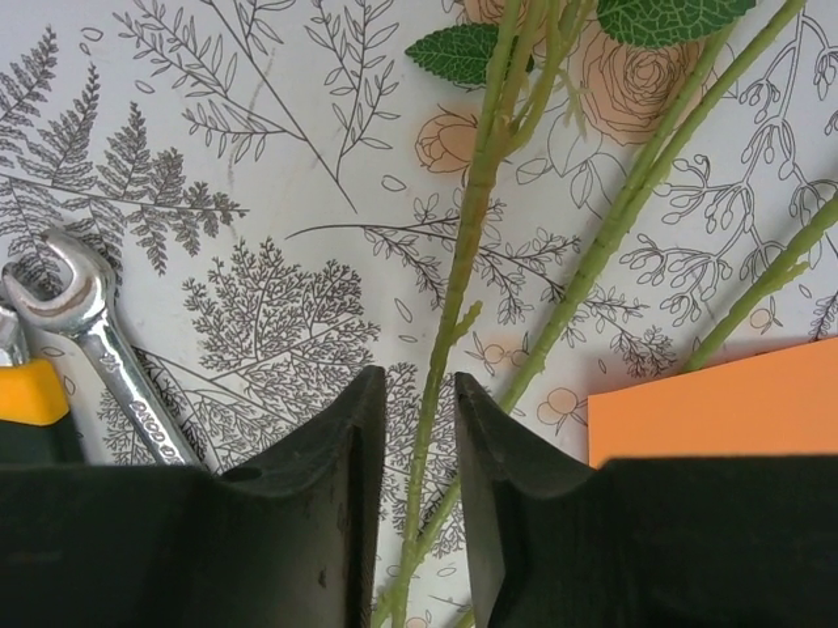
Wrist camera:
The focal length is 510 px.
<question>Taking leftward in the camera view as positive, is the sideways position of the small wrench seen at <80, 314> minus that of the gripper negative or positive?</question>
<answer>positive</answer>
<question>After exchanging the two side halves of this picture, would the right half contain the small wrench seen at <80, 314>?</question>
<answer>yes</answer>
